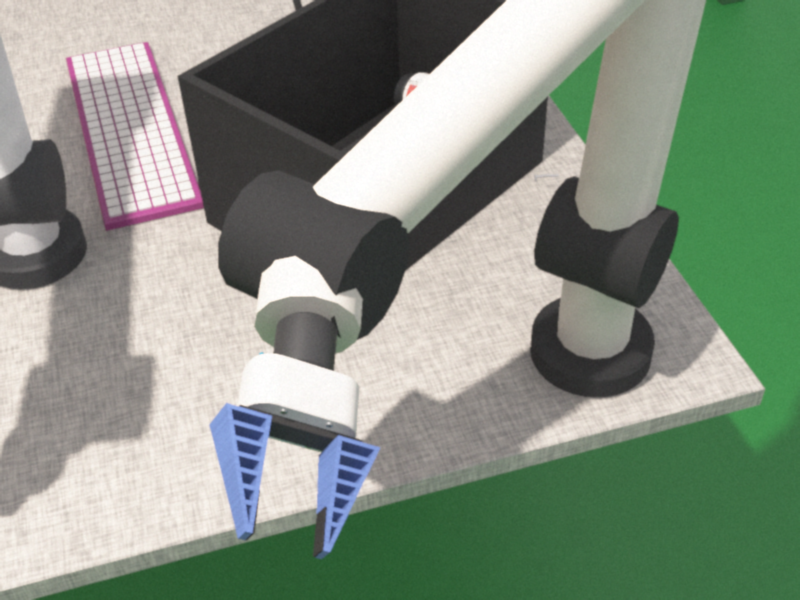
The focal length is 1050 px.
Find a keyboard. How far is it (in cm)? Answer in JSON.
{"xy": [131, 137], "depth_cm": 147.9}
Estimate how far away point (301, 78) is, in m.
1.362
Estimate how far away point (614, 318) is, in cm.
108.9
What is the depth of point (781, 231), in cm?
231.7
